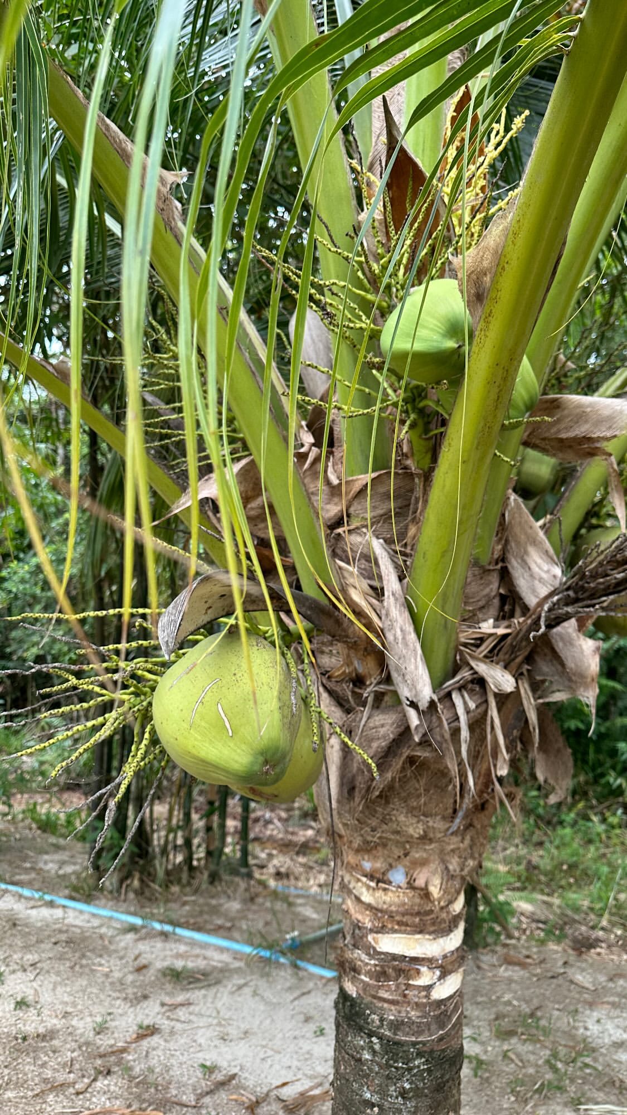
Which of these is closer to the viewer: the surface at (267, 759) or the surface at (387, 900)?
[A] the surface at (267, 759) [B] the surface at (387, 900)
A
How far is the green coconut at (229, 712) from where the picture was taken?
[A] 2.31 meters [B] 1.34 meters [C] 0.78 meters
B
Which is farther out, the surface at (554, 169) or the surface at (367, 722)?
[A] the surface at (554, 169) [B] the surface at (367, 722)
B
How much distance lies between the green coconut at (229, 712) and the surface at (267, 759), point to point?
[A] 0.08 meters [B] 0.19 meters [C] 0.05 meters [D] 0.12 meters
A
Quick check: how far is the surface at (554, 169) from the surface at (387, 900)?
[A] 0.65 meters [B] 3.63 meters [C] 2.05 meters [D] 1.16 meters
D
